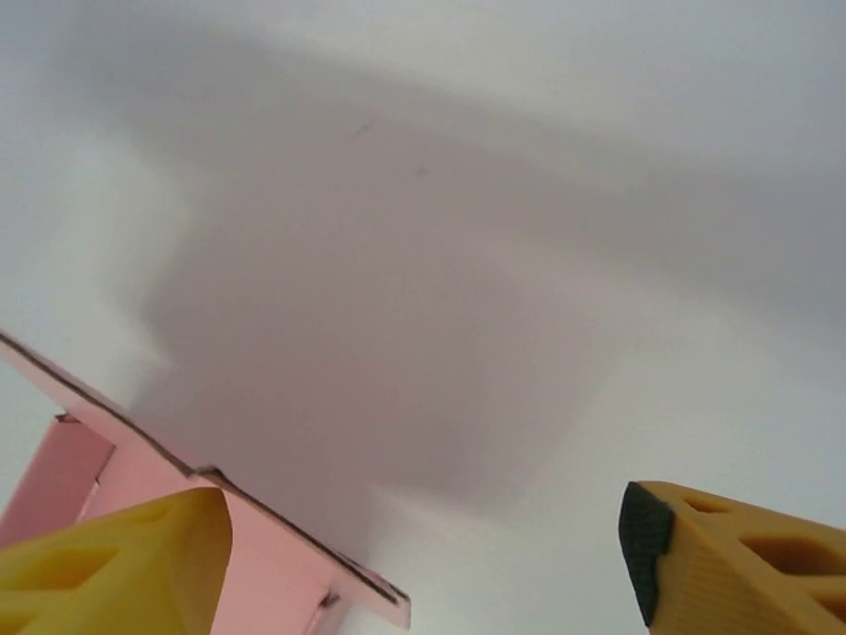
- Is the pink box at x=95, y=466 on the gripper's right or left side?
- Easy: left.
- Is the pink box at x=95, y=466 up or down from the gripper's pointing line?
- The gripper should go down.
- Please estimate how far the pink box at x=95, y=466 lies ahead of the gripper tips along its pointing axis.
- Still 13.1 cm.
